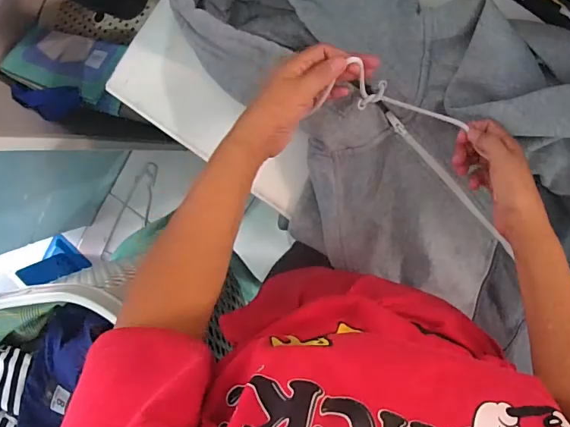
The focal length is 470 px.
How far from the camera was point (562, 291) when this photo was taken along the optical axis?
34.9cm

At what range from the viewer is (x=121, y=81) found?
552 millimetres

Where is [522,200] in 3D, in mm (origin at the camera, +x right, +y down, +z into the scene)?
(211, -14, 378)

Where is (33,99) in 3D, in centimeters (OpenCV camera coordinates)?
(-45.4, -20.9, 73.1)

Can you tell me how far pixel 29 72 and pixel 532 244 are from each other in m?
0.83

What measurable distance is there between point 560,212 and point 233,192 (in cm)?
38.8

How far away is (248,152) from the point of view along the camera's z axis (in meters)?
0.39

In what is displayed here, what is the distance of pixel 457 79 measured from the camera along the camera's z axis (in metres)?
0.47

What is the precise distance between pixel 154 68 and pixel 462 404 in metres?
0.50

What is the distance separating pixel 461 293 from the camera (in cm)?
52.1

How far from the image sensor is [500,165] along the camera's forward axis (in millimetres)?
391

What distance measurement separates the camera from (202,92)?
21.15 inches

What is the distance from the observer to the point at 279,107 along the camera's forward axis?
387 mm

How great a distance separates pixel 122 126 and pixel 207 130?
286 millimetres

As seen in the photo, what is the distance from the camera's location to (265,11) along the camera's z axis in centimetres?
50.4

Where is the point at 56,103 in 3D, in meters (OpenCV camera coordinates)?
(-0.404, -0.195, 0.733)
